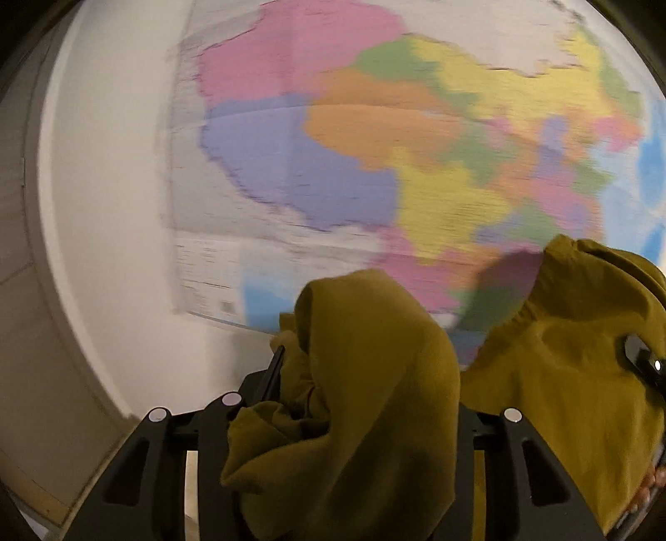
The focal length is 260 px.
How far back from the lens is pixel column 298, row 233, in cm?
31.2

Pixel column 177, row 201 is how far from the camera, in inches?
13.1

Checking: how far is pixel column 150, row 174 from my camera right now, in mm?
325

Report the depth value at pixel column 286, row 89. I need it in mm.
221

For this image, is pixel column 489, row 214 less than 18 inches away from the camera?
Yes.

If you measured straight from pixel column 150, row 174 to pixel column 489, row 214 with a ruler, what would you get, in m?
0.498

